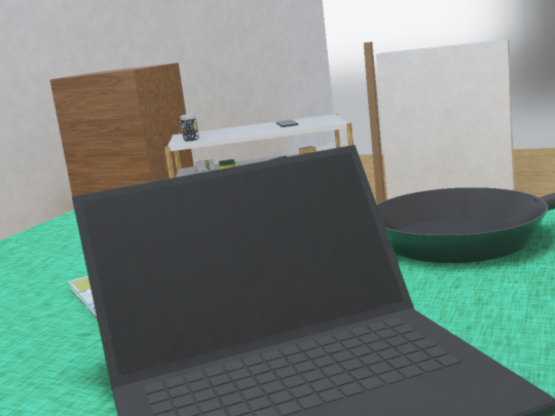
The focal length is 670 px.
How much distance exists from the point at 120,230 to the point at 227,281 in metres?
0.12

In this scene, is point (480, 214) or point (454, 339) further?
point (480, 214)

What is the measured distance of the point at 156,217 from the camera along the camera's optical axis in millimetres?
688

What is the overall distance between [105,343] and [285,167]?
0.27m

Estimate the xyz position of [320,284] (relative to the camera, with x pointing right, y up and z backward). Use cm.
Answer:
(4.4, -7.9, -70.2)

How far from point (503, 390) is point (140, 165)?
2.48 m

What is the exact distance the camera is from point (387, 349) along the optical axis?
630 millimetres

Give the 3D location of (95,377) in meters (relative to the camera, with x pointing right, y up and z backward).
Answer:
(-0.183, -0.170, -0.670)

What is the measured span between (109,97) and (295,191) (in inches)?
89.67

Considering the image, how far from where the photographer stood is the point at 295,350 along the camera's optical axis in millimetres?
649

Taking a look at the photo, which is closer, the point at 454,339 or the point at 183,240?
the point at 454,339

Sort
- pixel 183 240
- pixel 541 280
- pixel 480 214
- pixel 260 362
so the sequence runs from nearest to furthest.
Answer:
pixel 260 362 → pixel 183 240 → pixel 541 280 → pixel 480 214

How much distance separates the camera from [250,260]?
27.32 inches

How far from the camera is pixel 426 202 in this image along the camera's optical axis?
1047 millimetres

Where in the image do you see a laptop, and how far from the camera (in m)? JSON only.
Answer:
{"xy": [278, 315], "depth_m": 0.680}

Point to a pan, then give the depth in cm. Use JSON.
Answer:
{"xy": [483, 217], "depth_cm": 101.8}

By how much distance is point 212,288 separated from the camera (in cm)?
67.4

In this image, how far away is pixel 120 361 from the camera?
0.63 meters

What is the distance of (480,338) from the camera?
659mm
